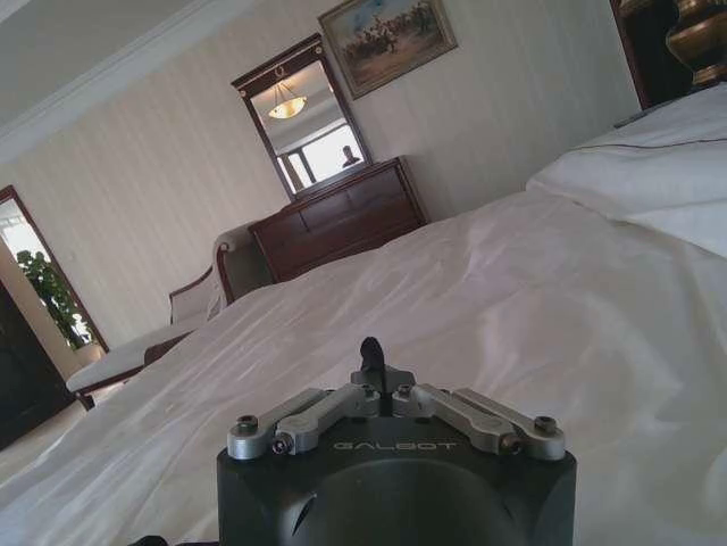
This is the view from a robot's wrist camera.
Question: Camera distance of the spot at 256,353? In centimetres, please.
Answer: 83.3

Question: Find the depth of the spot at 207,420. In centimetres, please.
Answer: 60.3

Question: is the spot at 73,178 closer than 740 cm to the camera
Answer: yes

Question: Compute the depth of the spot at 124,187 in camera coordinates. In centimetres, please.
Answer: 374.0

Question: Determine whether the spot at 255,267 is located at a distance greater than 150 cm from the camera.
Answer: yes

